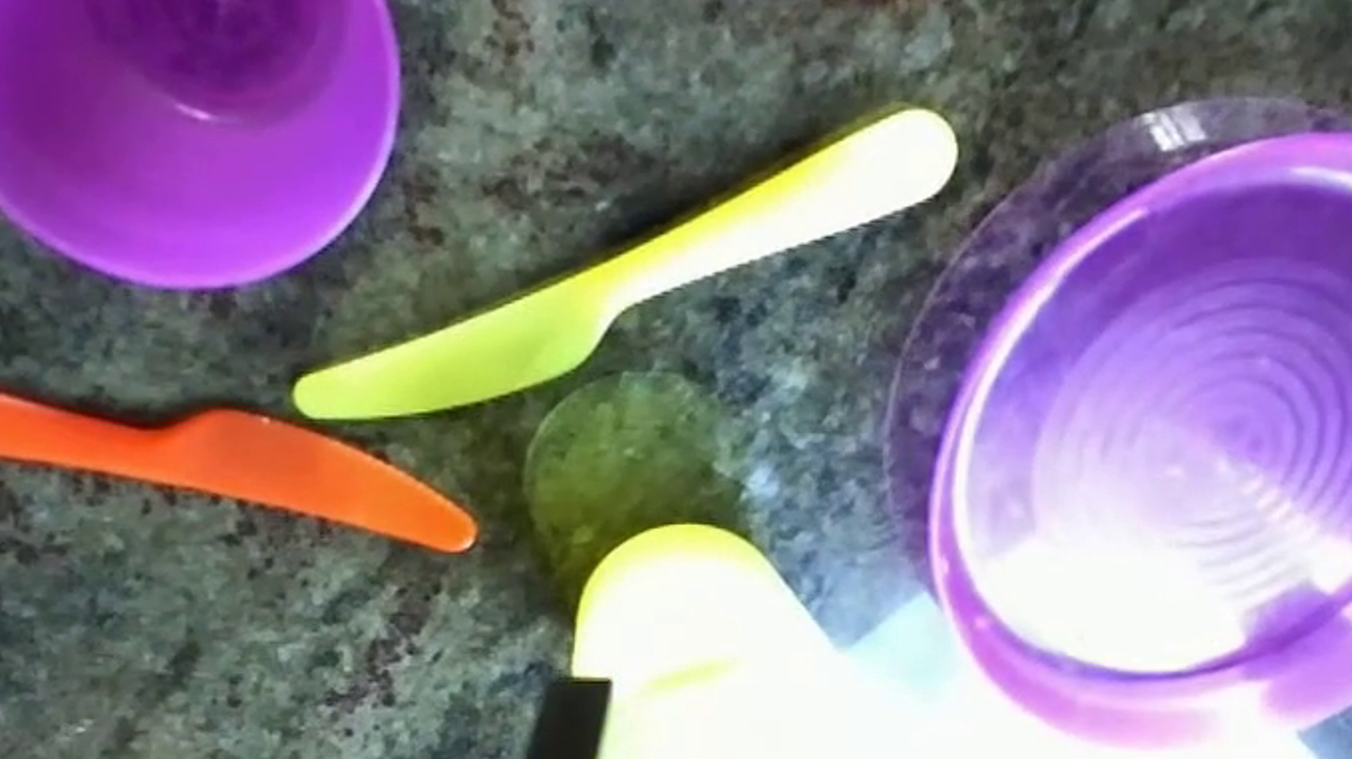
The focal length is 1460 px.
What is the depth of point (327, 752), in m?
0.415
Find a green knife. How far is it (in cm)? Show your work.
Pixel: (639, 279)
Edge pixels: (335, 420), (956, 137)
Size in pixels = sqrt((956 - 335)**2 + (420 - 137)**2) = 682 px
Physical size ~ 16.9 cm
Distance from the camera = focal length * physical size / size in pixels = 1460 * 16.9 / 682 = 36.2 cm
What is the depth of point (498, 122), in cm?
34.0
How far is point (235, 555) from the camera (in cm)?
38.0
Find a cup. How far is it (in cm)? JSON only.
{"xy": [680, 626], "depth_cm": 34.0}
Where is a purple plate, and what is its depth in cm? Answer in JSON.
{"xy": [1245, 418], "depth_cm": 41.3}
